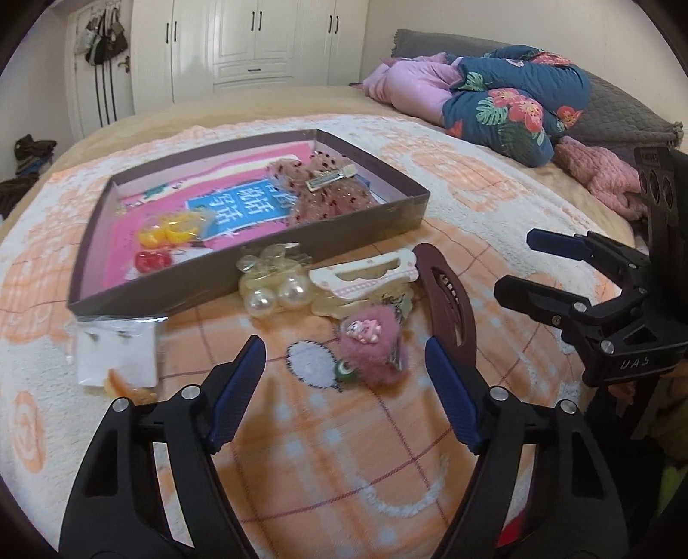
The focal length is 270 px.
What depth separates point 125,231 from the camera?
7.81 inches

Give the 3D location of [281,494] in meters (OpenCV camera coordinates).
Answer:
(-0.027, 0.096, 0.083)

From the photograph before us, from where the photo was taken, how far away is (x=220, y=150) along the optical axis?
293 millimetres

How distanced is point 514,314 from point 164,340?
24.0 cm

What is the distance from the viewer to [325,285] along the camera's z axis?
0.15 m

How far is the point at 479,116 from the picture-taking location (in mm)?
560

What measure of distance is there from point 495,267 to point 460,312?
0.10 meters

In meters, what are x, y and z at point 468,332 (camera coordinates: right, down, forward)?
(0.074, 0.034, 0.142)

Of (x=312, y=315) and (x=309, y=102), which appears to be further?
(x=309, y=102)

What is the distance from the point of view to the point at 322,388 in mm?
126

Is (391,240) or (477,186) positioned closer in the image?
(391,240)

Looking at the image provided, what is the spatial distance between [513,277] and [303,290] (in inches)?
4.57

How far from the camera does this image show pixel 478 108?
1.820 feet

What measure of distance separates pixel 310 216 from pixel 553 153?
2.432 ft

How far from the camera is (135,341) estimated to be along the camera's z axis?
10.9 cm

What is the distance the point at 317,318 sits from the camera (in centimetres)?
15.8

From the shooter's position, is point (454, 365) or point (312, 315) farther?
point (312, 315)

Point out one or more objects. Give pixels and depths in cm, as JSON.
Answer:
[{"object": "shallow brown box", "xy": [353, 224], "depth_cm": 19.2}, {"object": "pink fluffy clip", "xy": [374, 348], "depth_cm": 11.7}, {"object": "white hair clip", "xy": [366, 271], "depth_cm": 16.2}, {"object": "maroon hair clip", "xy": [452, 297], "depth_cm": 15.6}, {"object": "dotted bow clip", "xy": [327, 189], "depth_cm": 21.6}]
